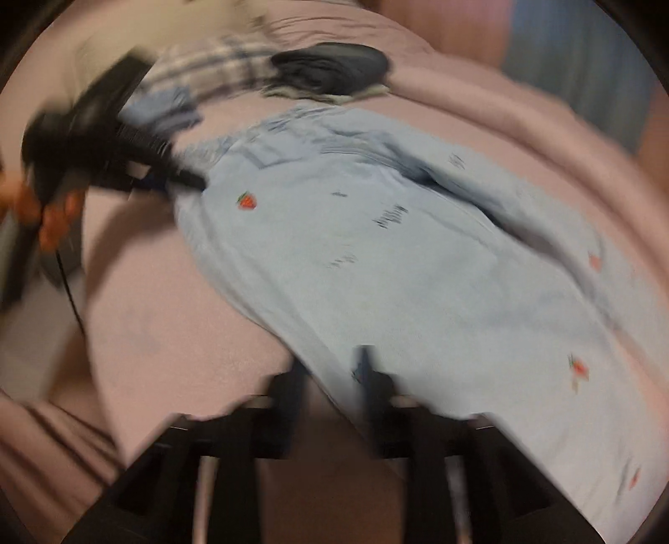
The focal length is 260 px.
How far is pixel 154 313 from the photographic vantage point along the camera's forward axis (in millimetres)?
121

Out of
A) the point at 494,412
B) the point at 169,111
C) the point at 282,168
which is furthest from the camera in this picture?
the point at 169,111

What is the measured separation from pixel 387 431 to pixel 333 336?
2.12 inches

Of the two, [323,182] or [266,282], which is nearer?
[266,282]

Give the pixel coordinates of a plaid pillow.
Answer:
[218,63]

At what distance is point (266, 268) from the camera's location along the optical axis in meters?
0.139

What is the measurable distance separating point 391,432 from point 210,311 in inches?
4.09

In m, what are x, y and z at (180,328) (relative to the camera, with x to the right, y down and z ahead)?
(-0.081, 0.024, 0.117)

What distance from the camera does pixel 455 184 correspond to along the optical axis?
0.176 meters

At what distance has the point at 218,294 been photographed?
0.428ft

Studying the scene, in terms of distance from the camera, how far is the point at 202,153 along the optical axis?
23.5 centimetres

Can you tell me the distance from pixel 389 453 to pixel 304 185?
0.608ft

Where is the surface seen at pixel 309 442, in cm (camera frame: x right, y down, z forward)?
(-1.0, 6.4, 8.9)

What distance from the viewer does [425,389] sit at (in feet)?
0.328

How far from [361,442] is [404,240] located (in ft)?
0.382

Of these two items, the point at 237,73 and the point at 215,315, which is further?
the point at 237,73

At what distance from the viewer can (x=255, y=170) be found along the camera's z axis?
8.28 inches

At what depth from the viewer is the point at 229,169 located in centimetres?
21.4
